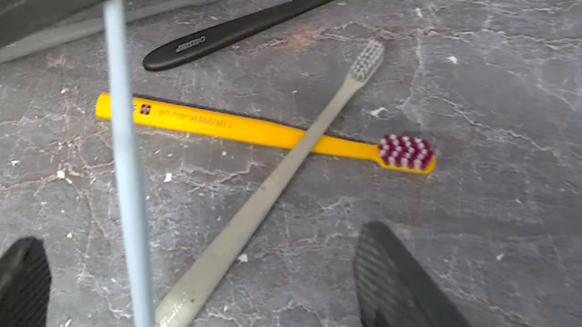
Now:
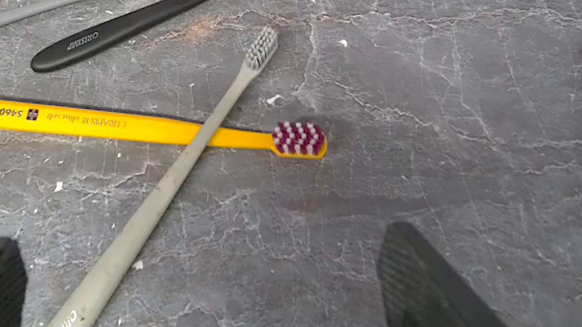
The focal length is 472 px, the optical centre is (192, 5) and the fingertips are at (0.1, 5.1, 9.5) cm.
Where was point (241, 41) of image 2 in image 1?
[344, 52]
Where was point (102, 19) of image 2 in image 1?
[208, 25]
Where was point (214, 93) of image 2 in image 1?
[317, 102]
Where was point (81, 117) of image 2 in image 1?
[189, 115]
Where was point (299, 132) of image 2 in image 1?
[406, 145]
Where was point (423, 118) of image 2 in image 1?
[540, 142]
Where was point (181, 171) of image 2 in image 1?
[285, 174]
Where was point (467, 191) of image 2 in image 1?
out of view
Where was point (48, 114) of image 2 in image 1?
[159, 109]
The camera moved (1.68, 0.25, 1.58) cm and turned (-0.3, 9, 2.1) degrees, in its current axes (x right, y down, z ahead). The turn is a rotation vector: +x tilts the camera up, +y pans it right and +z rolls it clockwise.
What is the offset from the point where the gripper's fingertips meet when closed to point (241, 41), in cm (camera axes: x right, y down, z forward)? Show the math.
Match in image 1: (344, 52)
Lens distortion: small
Without the rotation = (344, 52) rotated by (0.3, -9, -2.1) degrees = (267, 44)
Disparity in x = 267 - 241 = 26 px
Pixels from centre = 267 - 192 = 75 px
Depth = (focal length * move right - pixels from centre * move ahead) / disparity = (472 * 1.68 - 75 * 1.58) / 26 = (792.96 - 118.5) / 26 = 674.46 / 26 = 25.9 cm
Right of the camera: about 2.7 cm
Down from the camera: about 1.8 cm
From the fingertips = (right, down, depth) - fingertips = (2.7, 1.8, 25.9) - (0.1, 5.1, 9.5) = (2.6, -3.3, 16.4) cm
Would the fingertips close on that exact spot? no
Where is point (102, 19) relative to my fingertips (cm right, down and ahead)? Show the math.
Match in image 1: (208, 25)
Lens distortion: small
Without the rotation = (208, 25) rotated by (0.3, -9, -2.1) degrees = (134, 23)
Disparity in x = 134 - 102 = 32 px
Pixels from centre = 134 - 192 = -58 px
Depth = (focal length * move right - pixels from centre * move ahead) / disparity = (472 * 1.68 - (-58) * 1.58) / 32 = (792.96 - (-91.64)) / 32 = 884.6 / 32 = 27.6 cm
Right of the camera = (x - centre x) * depth / focal length = (102 - 192) * 27.6 / 472 = -5.3 cm
Down from the camera = (y - centre y) * depth / focal length = (19 - 5) * 27.6 / 472 = 0.8 cm
From the fingertips = (right, down, depth) - fingertips = (-5.3, 0.8, 27.6) - (0.1, 5.1, 9.5) = (-5.4, -4.3, 18.1) cm
Would the fingertips close on that exact spot? no
